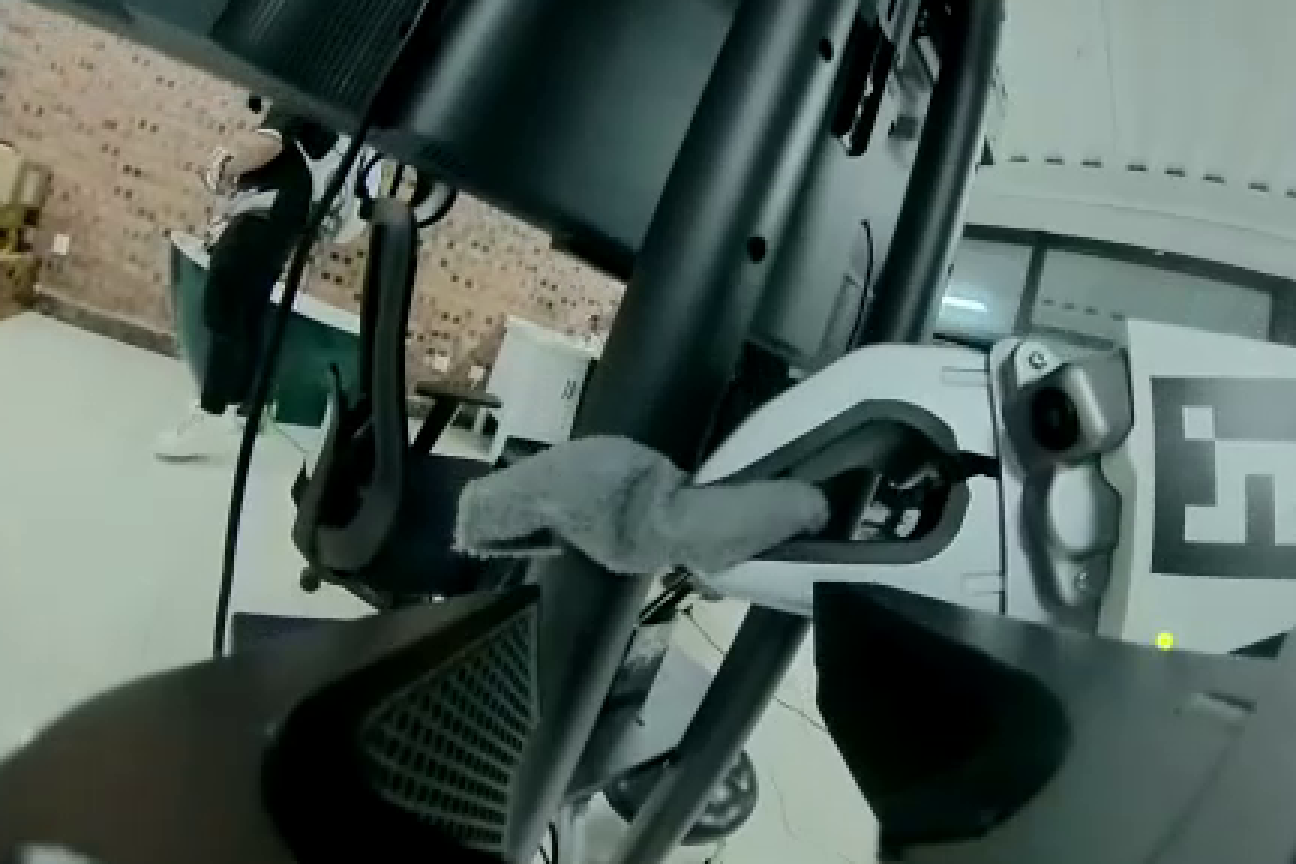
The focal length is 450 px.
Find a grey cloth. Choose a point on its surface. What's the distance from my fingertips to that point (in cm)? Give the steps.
Where the fingertips would meet: pixel (710, 580), depth ≈ 11.0 cm
Grey cloth: pixel (610, 502), depth ≈ 12.6 cm
Forward = object depth - fingertip depth = 12.6 - 11.0 = 1.6 cm
Right of the fingertips ≈ -2.8 cm
Down from the fingertips ≈ -1.6 cm
Straight-line distance = √(forward² + right² + down²) = √(1.6² + (-2.8)² + (-1.6)²) = 3.6 cm
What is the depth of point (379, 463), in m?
0.67
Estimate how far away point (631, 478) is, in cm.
12.8
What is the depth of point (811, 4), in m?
0.15
